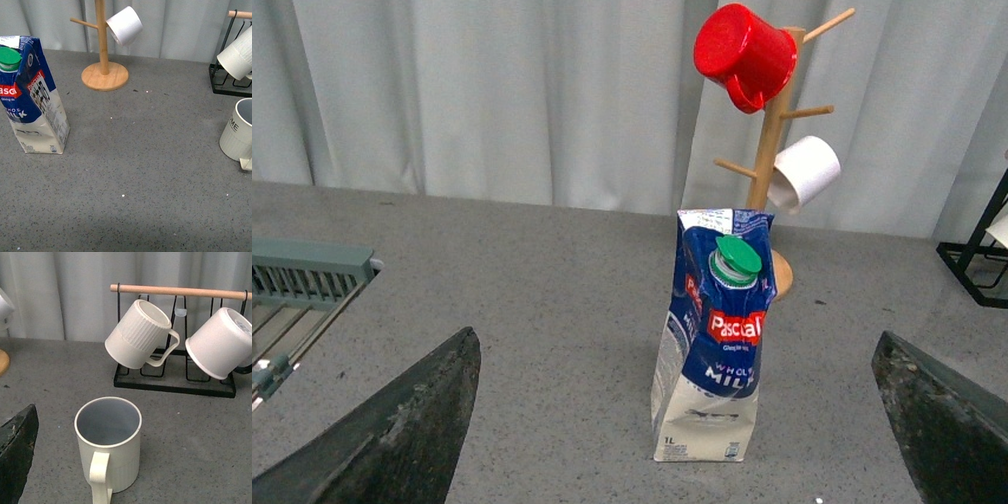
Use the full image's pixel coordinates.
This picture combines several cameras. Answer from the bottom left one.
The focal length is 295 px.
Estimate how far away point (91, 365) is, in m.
0.62
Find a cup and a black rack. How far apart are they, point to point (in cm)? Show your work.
Cup: pixel (109, 449), depth ≈ 32.2 cm
Black rack: pixel (176, 379), depth ≈ 57.6 cm
Difference in the image plane ≈ 12.4 cm
Depth difference = 57.6 - 32.2 = 25.4 cm
Distance = √(difference in the image plane² + depth difference²) = √(12.4² + 25.4²) = 28.3 cm
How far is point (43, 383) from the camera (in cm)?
56.8
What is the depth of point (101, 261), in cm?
59.8
